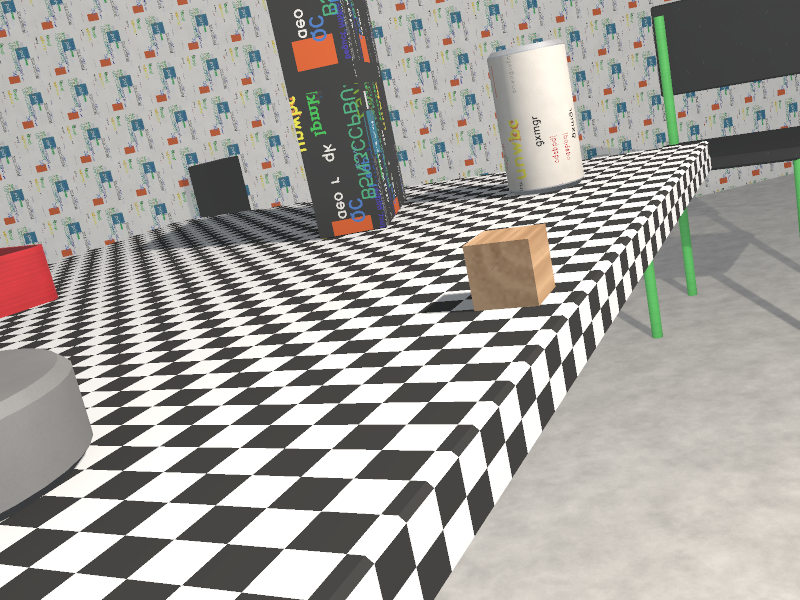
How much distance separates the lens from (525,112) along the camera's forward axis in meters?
0.685

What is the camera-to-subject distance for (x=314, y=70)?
2.182 feet

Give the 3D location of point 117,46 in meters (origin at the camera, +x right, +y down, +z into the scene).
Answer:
(-1.148, -1.030, 3.362)

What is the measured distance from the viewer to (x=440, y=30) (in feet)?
11.893

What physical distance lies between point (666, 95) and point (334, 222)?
193.4 cm

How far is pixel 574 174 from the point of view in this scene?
2.303 feet

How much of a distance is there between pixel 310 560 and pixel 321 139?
52.1cm

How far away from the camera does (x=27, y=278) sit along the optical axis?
2.157 ft

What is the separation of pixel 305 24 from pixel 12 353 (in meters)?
0.415

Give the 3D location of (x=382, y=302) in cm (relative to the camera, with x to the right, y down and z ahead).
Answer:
(-0.9, 0.1, 43.7)

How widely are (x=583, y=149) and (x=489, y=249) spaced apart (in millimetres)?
3657

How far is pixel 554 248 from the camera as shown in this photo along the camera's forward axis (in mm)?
480

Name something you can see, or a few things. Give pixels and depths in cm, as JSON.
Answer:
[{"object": "can", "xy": [536, 117], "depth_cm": 68.4}]

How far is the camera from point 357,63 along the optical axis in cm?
68.2

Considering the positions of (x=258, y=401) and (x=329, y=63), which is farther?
(x=329, y=63)

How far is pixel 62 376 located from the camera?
28.8cm

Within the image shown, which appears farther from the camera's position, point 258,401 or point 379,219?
point 379,219

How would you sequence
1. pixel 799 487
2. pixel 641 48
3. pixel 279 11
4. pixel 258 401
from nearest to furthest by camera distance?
1. pixel 258 401
2. pixel 279 11
3. pixel 799 487
4. pixel 641 48
